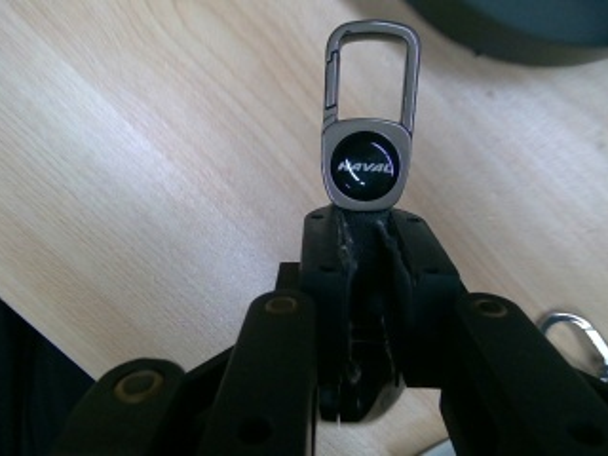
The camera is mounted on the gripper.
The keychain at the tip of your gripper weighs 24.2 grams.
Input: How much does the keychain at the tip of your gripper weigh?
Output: It weighs 24.2 grams.
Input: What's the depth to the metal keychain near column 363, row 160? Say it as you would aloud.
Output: eight centimetres
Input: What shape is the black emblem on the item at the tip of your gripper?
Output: Round, like a disc.
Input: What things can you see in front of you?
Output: I can see my black gripper holding a keychain with a metal clip, a wooden surface, part of another shiny metal clip at the right, and part of a dark object at the top right.
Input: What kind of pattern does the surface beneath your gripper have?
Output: A light wood grain.
